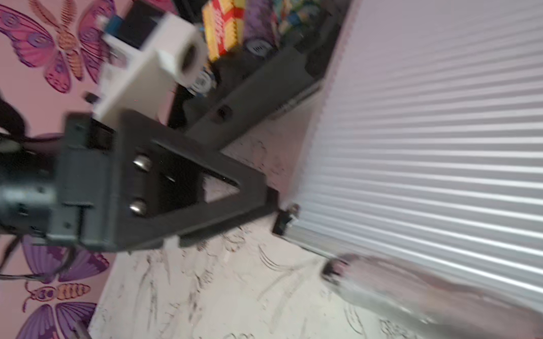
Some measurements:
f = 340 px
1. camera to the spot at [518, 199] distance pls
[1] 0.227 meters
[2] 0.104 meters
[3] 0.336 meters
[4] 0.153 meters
2
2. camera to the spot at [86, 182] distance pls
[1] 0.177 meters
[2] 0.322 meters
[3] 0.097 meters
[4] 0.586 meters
1
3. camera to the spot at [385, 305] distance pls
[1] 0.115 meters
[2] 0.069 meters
1
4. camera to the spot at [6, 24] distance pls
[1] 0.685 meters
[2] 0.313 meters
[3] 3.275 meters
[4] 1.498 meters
1
